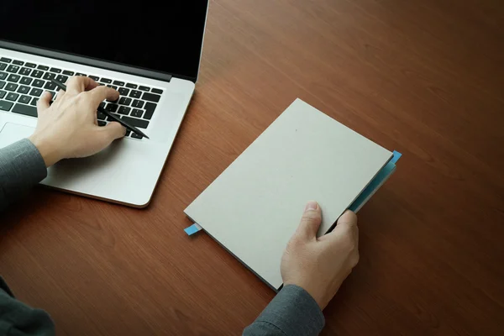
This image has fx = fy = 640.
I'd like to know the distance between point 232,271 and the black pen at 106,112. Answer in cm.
approx. 27.3 centimetres
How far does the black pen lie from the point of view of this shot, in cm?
approx. 85.4 centimetres
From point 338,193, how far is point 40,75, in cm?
approx. 44.5 centimetres
